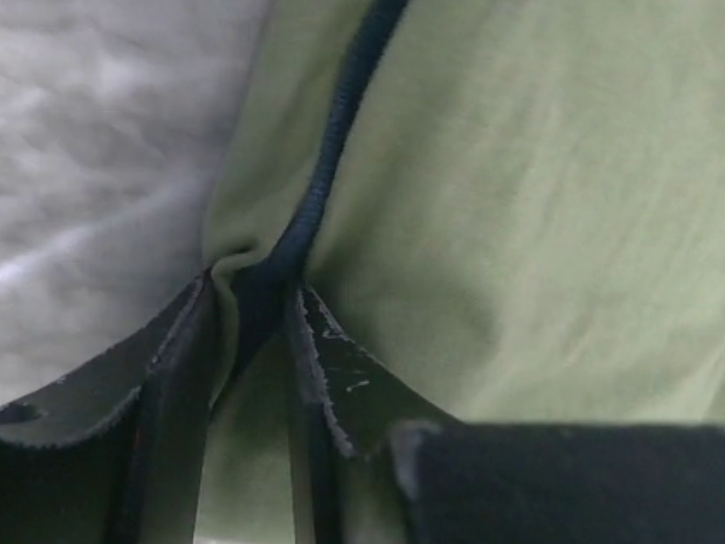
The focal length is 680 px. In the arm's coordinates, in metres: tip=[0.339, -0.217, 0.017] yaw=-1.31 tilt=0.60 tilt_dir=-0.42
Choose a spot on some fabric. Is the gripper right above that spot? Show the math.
Fabric: at (582, 173)
Spot straight below the gripper: (248, 291)
Gap right in the image: about 0.087 m
Gap up in the image: about 0.017 m
Image right, in the arm's axes = (cos(yaw), sin(yaw)) = (cos(-1.31), sin(-1.31)) = (0.258, -0.966)
Image up, in the arm's axes = (-sin(yaw), cos(yaw)) = (0.966, 0.258)
Move = gap right * image right + gap up * image up = 0.087 * (0.258, -0.966) + 0.017 * (0.966, 0.258) = (0.039, -0.080) m
Goal = tip + move = (0.339, -0.217) + (0.039, -0.080) = (0.378, -0.297) m
Length of the move = sqrt(0.039^2 + (-0.080)^2) = 0.089 m
Lined up (within 0.02 m)? 0.089 >= 0.02, so no
